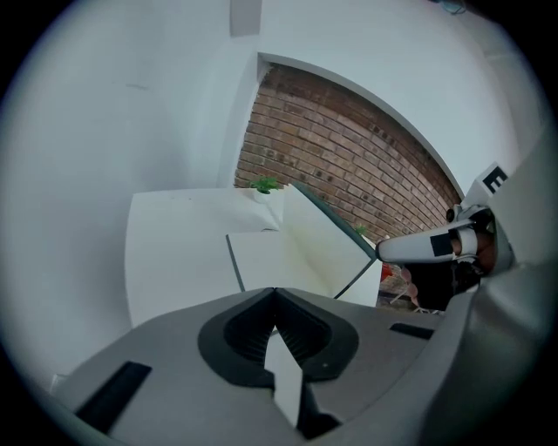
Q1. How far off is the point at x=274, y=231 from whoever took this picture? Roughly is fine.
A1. 361 mm

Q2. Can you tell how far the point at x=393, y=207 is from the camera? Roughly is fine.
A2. 800 mm

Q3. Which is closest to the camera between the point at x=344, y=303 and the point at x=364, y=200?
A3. the point at x=344, y=303

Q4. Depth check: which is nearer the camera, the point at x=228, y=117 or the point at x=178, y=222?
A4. the point at x=178, y=222

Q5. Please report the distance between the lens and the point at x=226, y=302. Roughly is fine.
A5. 78 mm

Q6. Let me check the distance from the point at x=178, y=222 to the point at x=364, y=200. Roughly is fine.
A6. 1015 mm

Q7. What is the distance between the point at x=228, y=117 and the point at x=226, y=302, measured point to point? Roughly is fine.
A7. 723 mm

